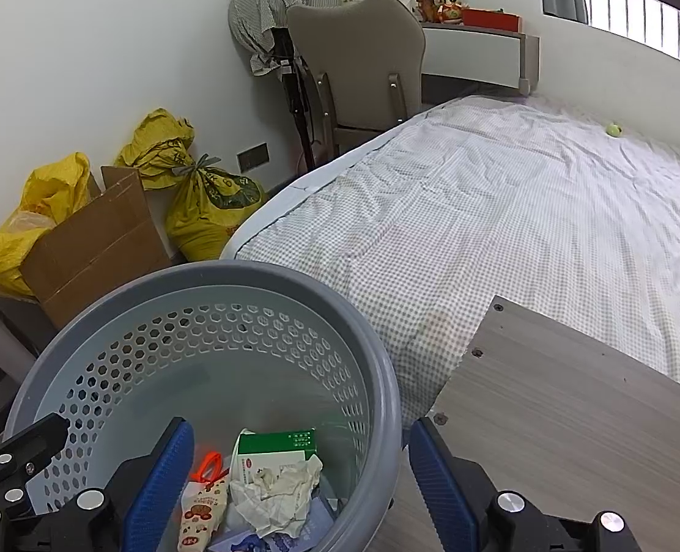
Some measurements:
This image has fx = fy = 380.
Between the spot at (x=114, y=252) and the spot at (x=262, y=360), the greater distance from the camera belongs to the spot at (x=114, y=252).
Between the spot at (x=257, y=481) and the spot at (x=597, y=184), the nearer to the camera turns out to be the spot at (x=257, y=481).
Relative to the camera, the spot at (x=556, y=400) sits at a depth of 197 millimeters.
